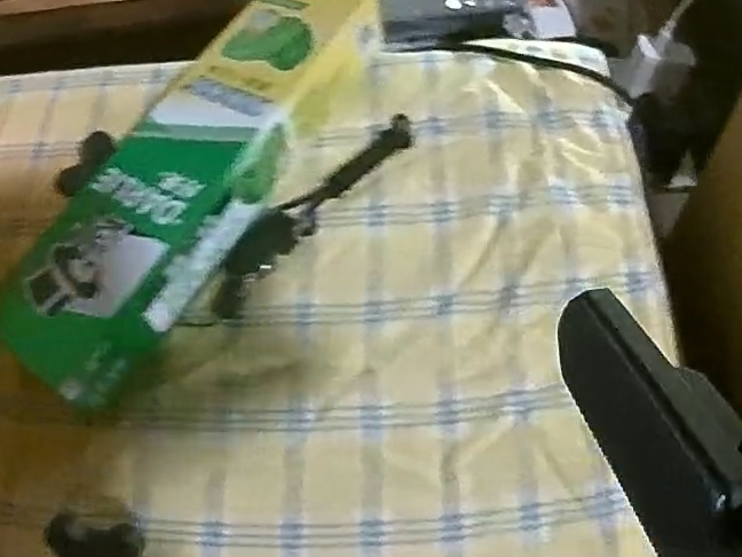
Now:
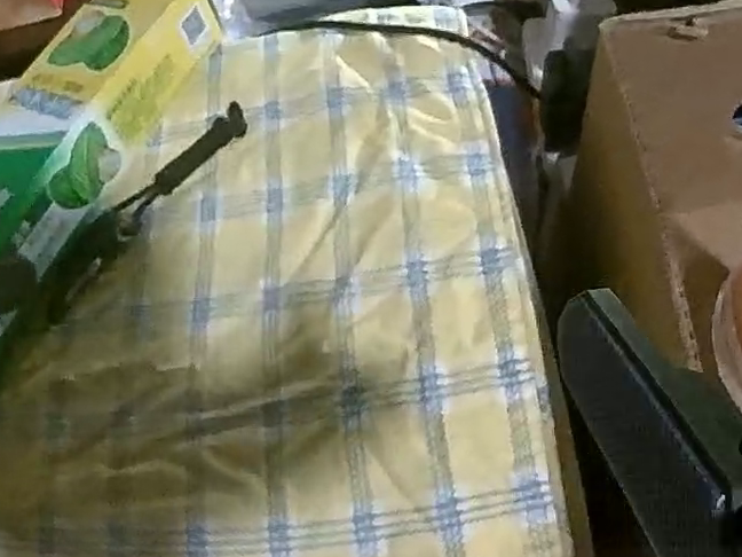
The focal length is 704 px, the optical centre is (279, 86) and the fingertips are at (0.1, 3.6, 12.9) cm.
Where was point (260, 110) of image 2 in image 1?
[423, 124]
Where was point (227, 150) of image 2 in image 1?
[393, 160]
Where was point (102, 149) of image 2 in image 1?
[282, 148]
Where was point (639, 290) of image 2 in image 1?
out of view
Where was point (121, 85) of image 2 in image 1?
[307, 87]
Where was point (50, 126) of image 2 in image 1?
[238, 121]
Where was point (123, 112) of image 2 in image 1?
[303, 114]
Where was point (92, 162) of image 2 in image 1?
[272, 160]
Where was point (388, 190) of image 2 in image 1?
[547, 211]
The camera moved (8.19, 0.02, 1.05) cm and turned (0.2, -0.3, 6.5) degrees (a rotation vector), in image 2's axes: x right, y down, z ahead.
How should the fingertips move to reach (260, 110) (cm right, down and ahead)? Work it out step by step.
Match in image 1: (423, 124)
Lens distortion: small
With the camera's turn undone = (423, 124) rotated by (-0.2, 0.3, -6.5) degrees = (430, 110)
Disparity in x = 430 - 260 = 170 px
Pixels from centre = 430 - 279 = 151 px
Depth = (focal length * move right - pixels from centre * move ahead) / disparity = (704 * 8.19 - 151 * 1.05) / 170 = (5765.76 - 158.55) / 170 = 5607.21 / 170 = 33.0 cm
Right of the camera = (x - centre x) * depth / focal length = (260 - 279) * 33.0 / 704 = -0.9 cm
Down from the camera = (y - centre y) * depth / focal length = (110 - 86) * 33.0 / 704 = 1.1 cm
From the fingertips = (right, down, depth) - fingertips = (-0.9, 1.1, 33.0) - (0.1, 3.6, 12.9) = (-1.0, -2.5, 20.1) cm
Between the fingers? no
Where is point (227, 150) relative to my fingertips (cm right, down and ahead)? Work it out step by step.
Match in image 1: (393, 160)
Lens distortion: small
With the camera's turn undone = (393, 160) rotated by (-0.2, 0.3, -6.5) degrees = (405, 149)
Disparity in x = 405 - 227 = 178 px
Pixels from centre = 405 - 279 = 126 px
Depth = (focal length * move right - pixels from centre * move ahead) / disparity = (704 * 8.19 - 126 * 1.05) / 178 = (5765.76 - 132.3) / 178 = 5633.46 / 178 = 31.6 cm
Right of the camera = (x - centre x) * depth / focal length = (227 - 279) * 31.6 / 704 = -2.3 cm
Down from the camera = (y - centre y) * depth / focal length = (150 - 86) * 31.6 / 704 = 2.9 cm
From the fingertips = (right, down, depth) - fingertips = (-2.3, 2.9, 31.6) - (0.1, 3.6, 12.9) = (-2.4, -0.7, 18.7) cm
Between the fingers? no
